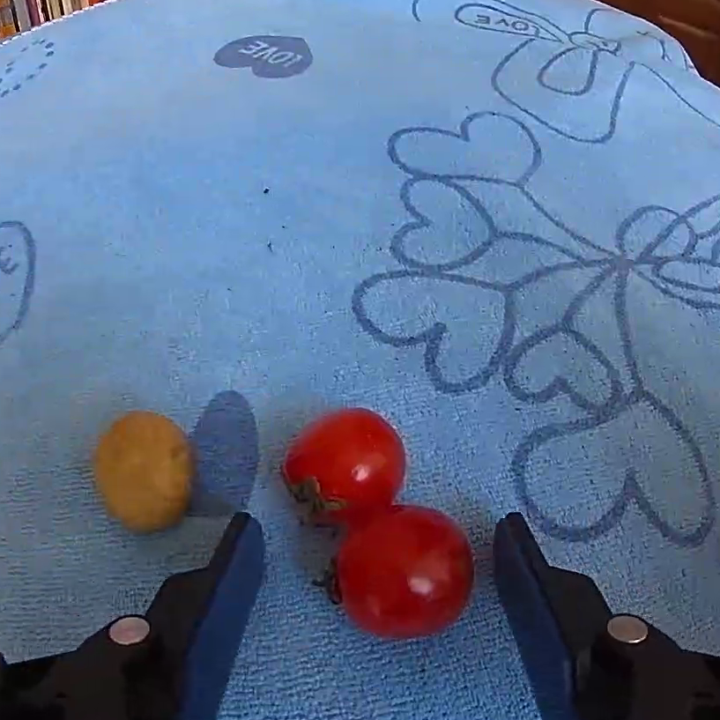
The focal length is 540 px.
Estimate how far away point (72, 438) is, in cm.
13.7
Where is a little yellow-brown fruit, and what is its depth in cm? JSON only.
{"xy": [142, 455], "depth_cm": 11.5}
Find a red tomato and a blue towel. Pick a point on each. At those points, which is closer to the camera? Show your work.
Red tomato: at (406, 567), depth ≈ 10.0 cm
Blue towel: at (475, 212), depth ≈ 19.8 cm
Comparison: 10.0 < 19.8
Answer: red tomato
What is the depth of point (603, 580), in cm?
11.9
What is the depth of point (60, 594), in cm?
11.1
